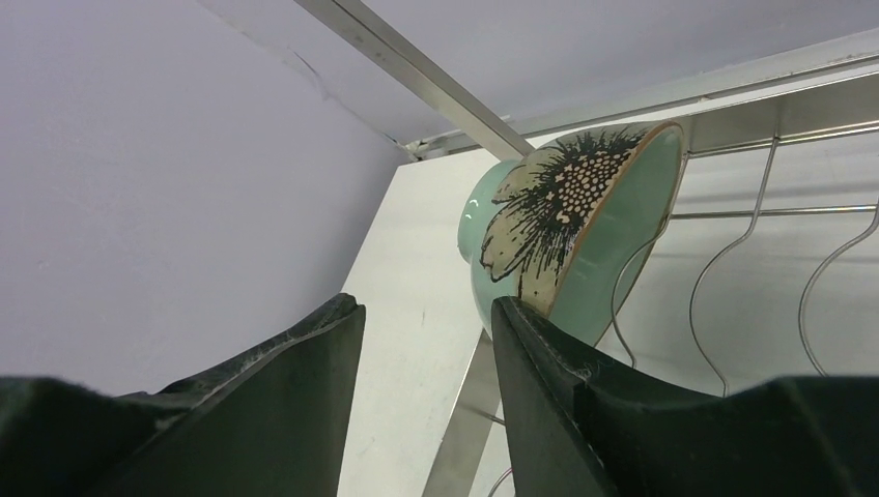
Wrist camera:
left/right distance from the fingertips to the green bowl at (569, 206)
right by 4.4 cm

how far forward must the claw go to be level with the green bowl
around 1.6 cm

